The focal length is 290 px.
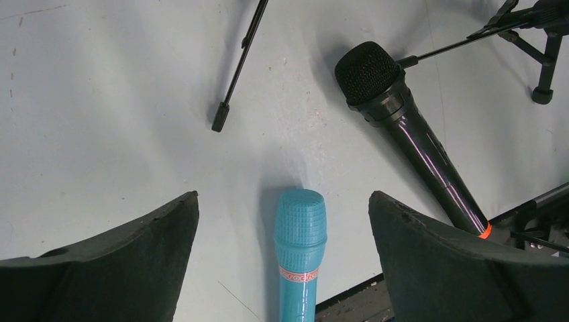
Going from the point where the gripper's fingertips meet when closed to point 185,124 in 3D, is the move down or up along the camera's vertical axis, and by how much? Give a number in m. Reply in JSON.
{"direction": "up", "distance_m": 0.047}

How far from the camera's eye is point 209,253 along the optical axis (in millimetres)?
250

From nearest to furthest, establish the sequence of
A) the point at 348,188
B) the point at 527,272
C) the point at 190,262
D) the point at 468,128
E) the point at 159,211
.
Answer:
the point at 527,272 < the point at 159,211 < the point at 190,262 < the point at 348,188 < the point at 468,128

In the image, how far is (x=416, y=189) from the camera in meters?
0.30

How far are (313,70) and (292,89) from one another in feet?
0.08

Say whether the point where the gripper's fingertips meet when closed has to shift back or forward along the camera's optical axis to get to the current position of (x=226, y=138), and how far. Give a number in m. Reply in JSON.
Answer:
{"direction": "forward", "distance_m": 0.083}

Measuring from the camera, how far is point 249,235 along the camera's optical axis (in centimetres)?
25.7

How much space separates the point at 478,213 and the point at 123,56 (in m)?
0.34

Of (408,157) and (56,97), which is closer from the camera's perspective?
(56,97)

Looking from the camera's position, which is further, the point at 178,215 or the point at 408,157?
the point at 408,157

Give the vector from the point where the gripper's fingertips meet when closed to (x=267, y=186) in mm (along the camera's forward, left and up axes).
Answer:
(102, 15, -2)

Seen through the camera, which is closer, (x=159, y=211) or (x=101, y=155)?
(x=159, y=211)

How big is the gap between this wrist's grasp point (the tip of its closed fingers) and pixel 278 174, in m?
0.10

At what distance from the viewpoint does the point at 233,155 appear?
0.778 feet

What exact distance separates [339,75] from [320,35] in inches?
1.57

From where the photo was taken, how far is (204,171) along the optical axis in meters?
0.23

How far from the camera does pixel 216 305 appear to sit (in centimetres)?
26.3

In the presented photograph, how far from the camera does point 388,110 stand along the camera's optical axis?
221 mm

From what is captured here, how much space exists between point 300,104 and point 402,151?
0.324ft

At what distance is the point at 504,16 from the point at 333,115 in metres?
0.18

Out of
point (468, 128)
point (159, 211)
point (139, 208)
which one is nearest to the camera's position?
point (159, 211)

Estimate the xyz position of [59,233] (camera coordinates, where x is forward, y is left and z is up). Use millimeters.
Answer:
(213, 170, -53)

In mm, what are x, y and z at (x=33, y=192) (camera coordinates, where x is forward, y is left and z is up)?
(203, 179, -22)

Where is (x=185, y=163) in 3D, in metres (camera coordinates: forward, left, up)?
(0.227, 0.080, -0.001)

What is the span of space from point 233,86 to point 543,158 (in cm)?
37.4

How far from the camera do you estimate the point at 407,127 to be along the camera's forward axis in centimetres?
23.4

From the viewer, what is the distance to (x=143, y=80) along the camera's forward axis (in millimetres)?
206
